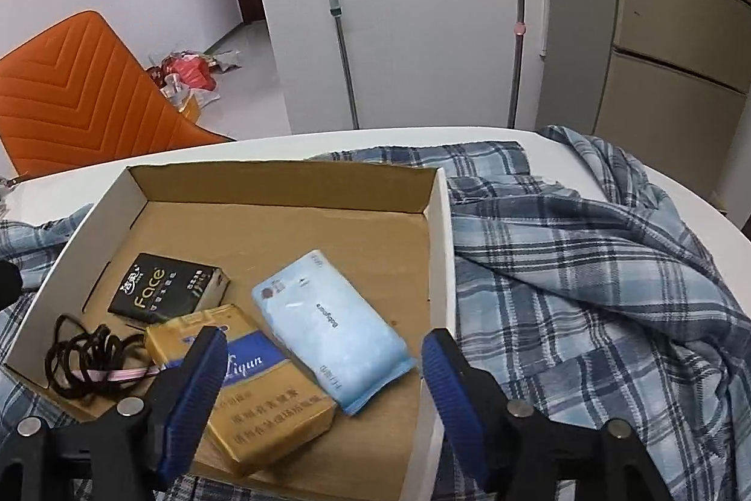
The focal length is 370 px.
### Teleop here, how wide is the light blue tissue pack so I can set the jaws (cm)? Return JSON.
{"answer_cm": 4.1}

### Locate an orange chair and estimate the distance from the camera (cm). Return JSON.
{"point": [81, 100], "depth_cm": 68.0}

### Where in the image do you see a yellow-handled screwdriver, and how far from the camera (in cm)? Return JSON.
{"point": null, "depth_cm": null}

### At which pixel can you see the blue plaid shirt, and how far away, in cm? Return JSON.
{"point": [595, 293], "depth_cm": 16.4}

